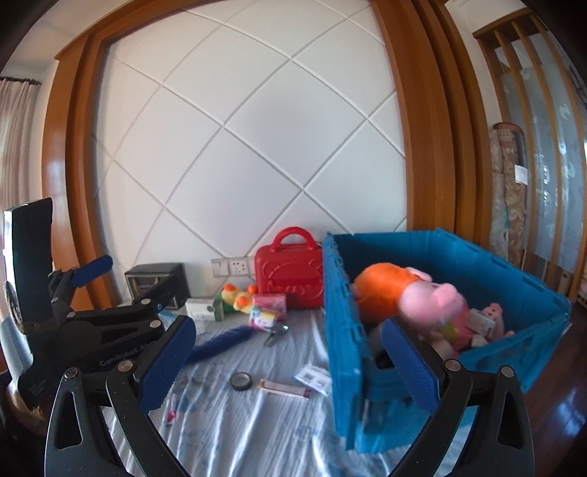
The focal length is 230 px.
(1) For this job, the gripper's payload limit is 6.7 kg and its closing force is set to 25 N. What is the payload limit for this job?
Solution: 6.7 kg
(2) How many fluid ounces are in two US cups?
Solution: 16 fluid ounces
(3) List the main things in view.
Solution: Teal bin, soft toys, red case, small scattered items, pale cloth, black gripper parts, wood-framed white panel
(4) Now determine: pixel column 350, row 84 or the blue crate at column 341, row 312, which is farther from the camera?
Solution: pixel column 350, row 84
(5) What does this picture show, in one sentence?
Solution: It shows a robot gripper's view of a cloth-covered surface with assorted small items and a teal bin holding soft toys.
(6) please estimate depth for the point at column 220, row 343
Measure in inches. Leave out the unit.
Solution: 25.0
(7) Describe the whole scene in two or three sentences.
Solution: A pale cloth-covered surface holds a scatter of small items, with a red case standing at the back and a teal bin of soft toys on the right. Black gripper parts reach in from the left and the bottom right. Behind the surface is a white panel with crossing diagonal lines, framed by brown wood.
